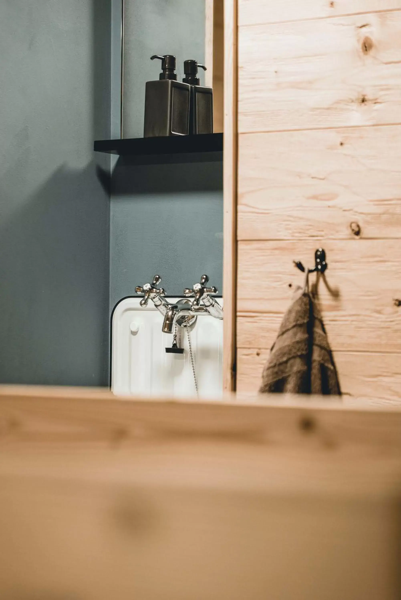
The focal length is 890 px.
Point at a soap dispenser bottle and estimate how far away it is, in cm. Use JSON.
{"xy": [166, 102], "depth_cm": 204.6}
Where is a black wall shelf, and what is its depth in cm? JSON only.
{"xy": [162, 145], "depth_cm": 209.8}
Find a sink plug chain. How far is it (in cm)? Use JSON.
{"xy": [191, 358], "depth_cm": 212.3}
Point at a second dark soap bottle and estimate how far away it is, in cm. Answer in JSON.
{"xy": [198, 100], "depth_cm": 206.7}
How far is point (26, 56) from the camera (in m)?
1.927
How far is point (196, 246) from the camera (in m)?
2.161
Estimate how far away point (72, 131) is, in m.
2.093
